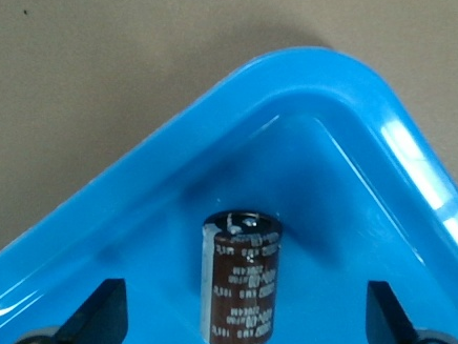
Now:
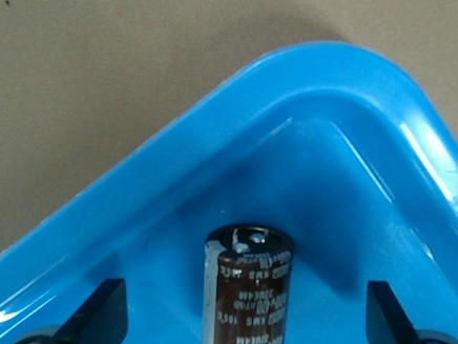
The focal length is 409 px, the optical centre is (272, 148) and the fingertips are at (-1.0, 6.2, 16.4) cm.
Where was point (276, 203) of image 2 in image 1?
[267, 191]
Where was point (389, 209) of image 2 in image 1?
[368, 197]
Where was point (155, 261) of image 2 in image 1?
[157, 243]
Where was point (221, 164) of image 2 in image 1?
[216, 156]
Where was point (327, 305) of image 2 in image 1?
[313, 282]
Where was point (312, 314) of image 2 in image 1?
[300, 290]
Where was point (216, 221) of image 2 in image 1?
[213, 208]
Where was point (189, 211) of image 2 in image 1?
[187, 199]
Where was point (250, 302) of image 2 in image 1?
[243, 276]
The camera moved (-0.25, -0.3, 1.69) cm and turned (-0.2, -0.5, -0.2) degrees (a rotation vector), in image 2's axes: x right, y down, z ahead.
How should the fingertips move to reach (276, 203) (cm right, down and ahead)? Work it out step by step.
Match in image 1: (267, 191)
Lens distortion: small
Corrected for the turn = (267, 191) rotated by (0.2, 0.5, 0.2) degrees = (270, 190)
Shift in y = 190 − 203 = -13 px
Pixels from centre = 190 − 148 = 42 px
Depth = (focal length × move down − pixels from centre × move ahead) ÷ shift = (409 × (-0.3) − 42 × 1.69) ÷ (-13) = (-122.7 − 70.98) ÷ (-13) = -193.68 ÷ (-13) = 14.9 cm
Right of the camera = (x − centre x) × depth ÷ focal length = (276 − 272) × 14.9 ÷ 409 = 0.1 cm
Down from the camera = (y − centre y) × depth ÷ focal length = (203 − 148) × 14.9 ÷ 409 = 2.0 cm
Offset = (right, down, depth) − fingertips = (0.1, 2.0, 14.9) − (-1.0, 6.2, 16.4) = (1.1, -4.2, -1.5) cm
Between the fingers? no
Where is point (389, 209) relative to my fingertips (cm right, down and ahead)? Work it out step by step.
Match in image 1: (368, 197)
Lens distortion: small
Corrected for the turn = (368, 197) rotated by (0.2, 0.5, 0.2) degrees = (372, 196)
Shift in x = 372 − 389 = -17 px
Pixels from centre = 372 − 272 = 100 px
Depth = (focal length × move right − pixels from centre × move ahead) ÷ shift = (409 × (-0.25) − 100 × 1.69) ÷ (-17) = (-102.25 − 169) ÷ (-17) = -271.25 ÷ (-17) = 16.0 cm
Right of the camera = (x − centre x) × depth ÷ focal length = (389 − 272) × 16.0 ÷ 409 = 4.6 cm
Down from the camera = (y − centre y) × depth ÷ focal length = (209 − 148) × 16.0 ÷ 409 = 2.4 cm
Offset = (right, down, depth) − fingertips = (4.6, 2.4, 16.0) − (-1.0, 6.2, 16.4) = (5.6, -3.8, -0.4) cm
Between the fingers? no
